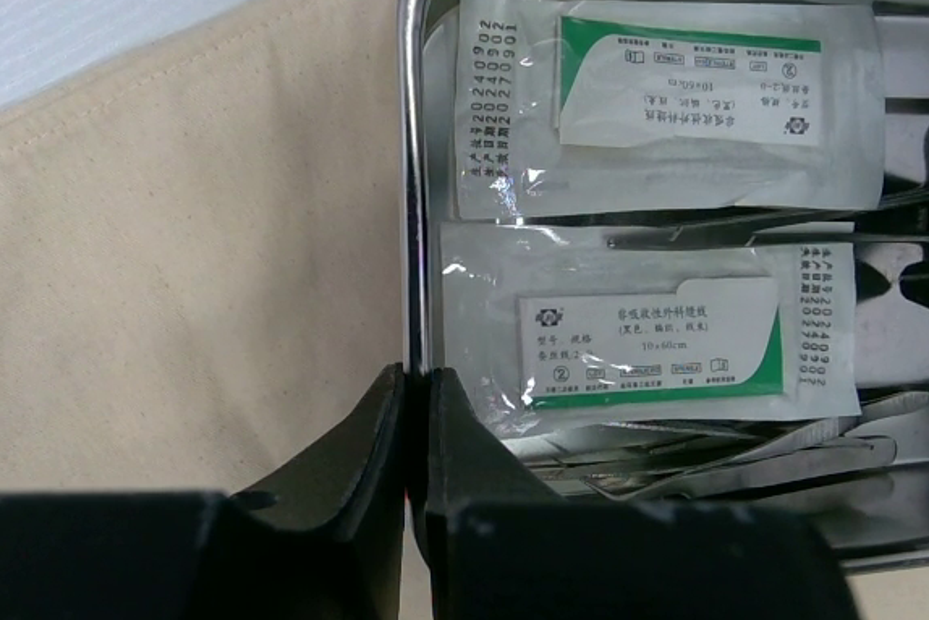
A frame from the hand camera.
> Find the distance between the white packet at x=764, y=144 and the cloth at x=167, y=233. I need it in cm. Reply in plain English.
Best guess: 15.9 cm.
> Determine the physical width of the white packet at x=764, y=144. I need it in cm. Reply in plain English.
I'd say 5.3 cm.
